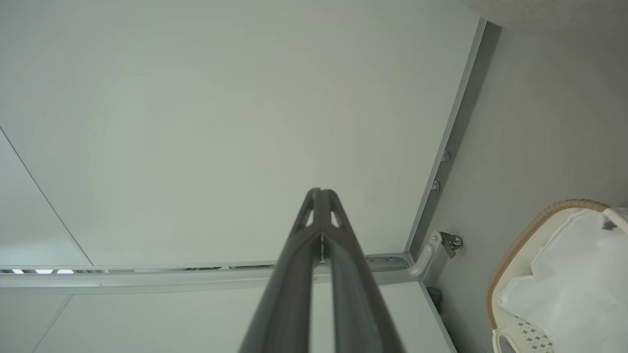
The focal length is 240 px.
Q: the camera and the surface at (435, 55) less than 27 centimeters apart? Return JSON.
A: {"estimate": false}
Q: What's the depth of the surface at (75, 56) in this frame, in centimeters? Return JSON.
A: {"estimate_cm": 47.0}
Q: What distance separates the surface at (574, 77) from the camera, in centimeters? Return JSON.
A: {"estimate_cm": 39.1}
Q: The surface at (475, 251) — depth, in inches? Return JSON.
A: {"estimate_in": 25.5}
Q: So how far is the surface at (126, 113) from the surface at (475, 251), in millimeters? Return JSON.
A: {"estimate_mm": 950}
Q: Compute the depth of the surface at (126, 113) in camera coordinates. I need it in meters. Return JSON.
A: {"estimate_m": 0.545}
